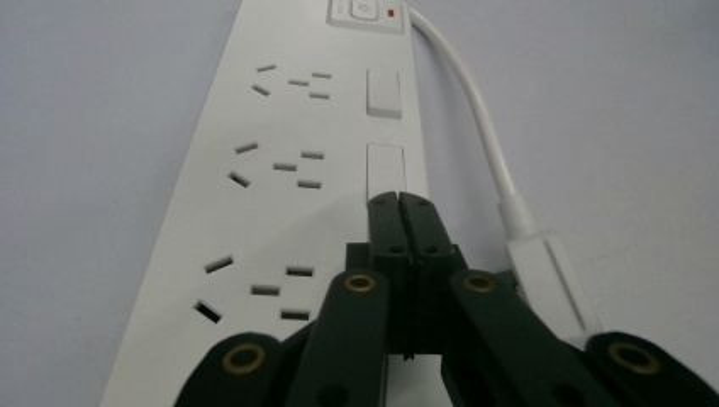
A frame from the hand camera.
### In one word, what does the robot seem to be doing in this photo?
Pressing

### Which is further off, the rocker switch at (385, 168) or the plug at (550, 275)?
the rocker switch

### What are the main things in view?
Power strip, white cable, black gripper

### Give me the depth of point (350, 224).
about 4.6 inches

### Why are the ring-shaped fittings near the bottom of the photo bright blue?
The ring-shaped fittings are gold-coloured, not blue.

### Find which of the power strip at (255, 221) and point (604, 19) lies farther from the camera.
point (604, 19)

